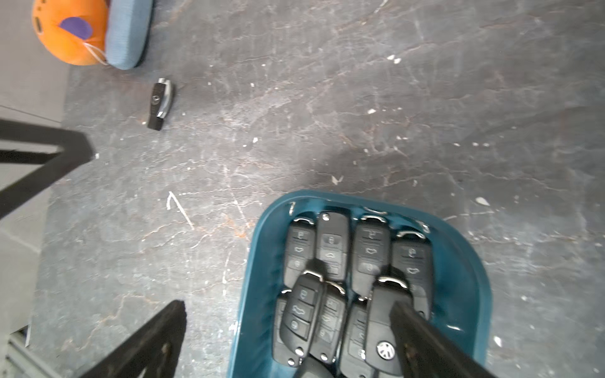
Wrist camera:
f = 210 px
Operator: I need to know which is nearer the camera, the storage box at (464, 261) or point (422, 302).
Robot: the storage box at (464, 261)
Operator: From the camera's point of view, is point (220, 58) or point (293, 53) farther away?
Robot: point (220, 58)
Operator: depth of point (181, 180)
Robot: 30.6 cm
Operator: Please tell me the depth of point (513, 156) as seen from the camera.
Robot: 17.5 cm
